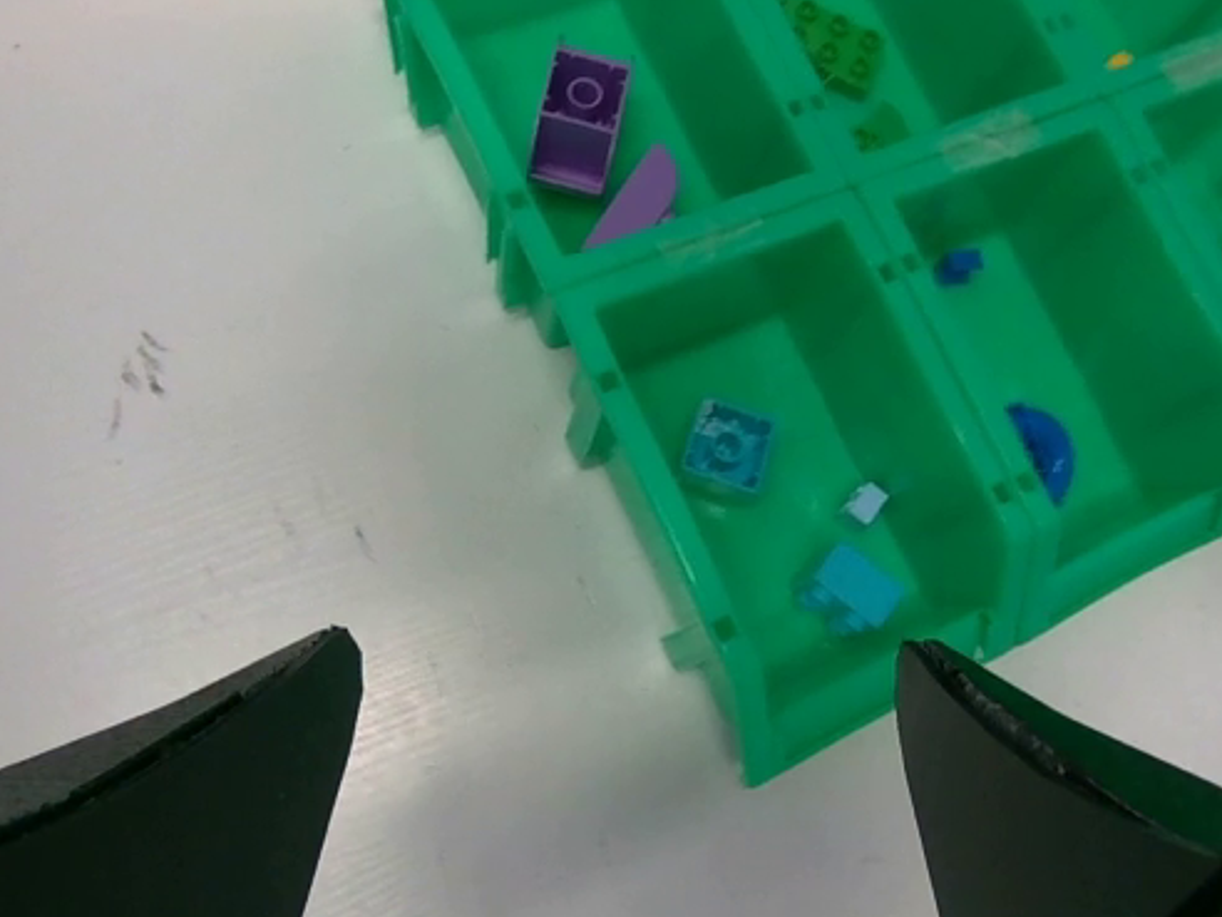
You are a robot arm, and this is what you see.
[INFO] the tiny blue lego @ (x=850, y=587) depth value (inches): 14.5
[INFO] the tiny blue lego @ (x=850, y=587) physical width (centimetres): 3.1
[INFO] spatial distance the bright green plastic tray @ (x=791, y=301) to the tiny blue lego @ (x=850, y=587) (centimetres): 12.5
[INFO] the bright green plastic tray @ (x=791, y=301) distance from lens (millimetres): 407
